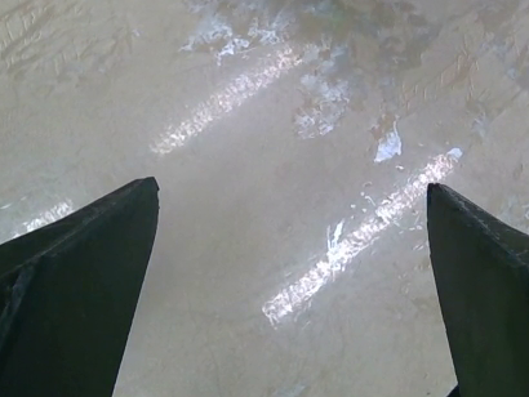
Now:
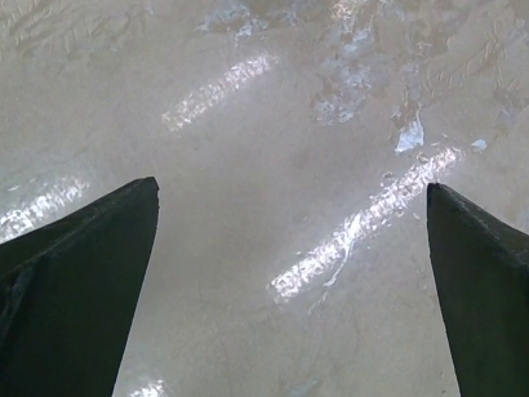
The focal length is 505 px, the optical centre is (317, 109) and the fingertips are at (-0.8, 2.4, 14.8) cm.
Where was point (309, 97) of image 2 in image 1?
[290, 111]
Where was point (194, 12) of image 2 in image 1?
[178, 33]
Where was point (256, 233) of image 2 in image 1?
[242, 244]
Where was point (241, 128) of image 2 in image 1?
[226, 142]
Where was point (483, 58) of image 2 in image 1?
[455, 70]
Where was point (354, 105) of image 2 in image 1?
[334, 118]
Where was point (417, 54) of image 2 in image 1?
[392, 68]
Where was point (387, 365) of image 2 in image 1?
[373, 369]
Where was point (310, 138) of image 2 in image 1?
[292, 151]
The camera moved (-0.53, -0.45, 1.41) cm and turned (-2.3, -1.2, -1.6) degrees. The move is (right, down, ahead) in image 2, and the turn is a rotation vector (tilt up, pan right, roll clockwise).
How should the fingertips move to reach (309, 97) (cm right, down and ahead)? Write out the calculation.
Match in image 1: (290, 111)
Lens distortion: small
Without the rotation = (290, 111) rotated by (2.3, 1.2, 1.6) degrees = (301, 90)
Shift in x = 301 - 309 = -8 px, too small to triangulate
Depth: about 30.4 cm
Right of the camera = (x - centre x) * depth / focal length = (309 - 317) * 30.4 / 505 = -0.5 cm
Down from the camera = (y - centre y) * depth / focal length = (97 - 109) * 30.4 / 505 = -0.7 cm
Offset = (right, down, depth) - fingertips = (-0.5, -0.7, 30.4) - (-0.8, 2.4, 14.8) = (0.3, -3.1, 15.6) cm
Between the fingers? no
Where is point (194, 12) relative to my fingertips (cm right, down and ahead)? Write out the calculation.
Match in image 1: (178, 33)
Lens distortion: small
Without the rotation = (178, 33) rotated by (2.3, 1.2, 1.6) degrees = (191, 9)
Shift in x = 191 - 194 = -3 px, too small to triangulate
Depth: about 29.6 cm
Right of the camera = (x - centre x) * depth / focal length = (194 - 317) * 29.6 / 505 = -7.2 cm
Down from the camera = (y - centre y) * depth / focal length = (12 - 109) * 29.6 / 505 = -5.7 cm
Offset = (right, down, depth) - fingertips = (-7.2, -5.7, 29.6) - (-0.8, 2.4, 14.8) = (-6.4, -8.1, 14.8) cm
Between the fingers? no
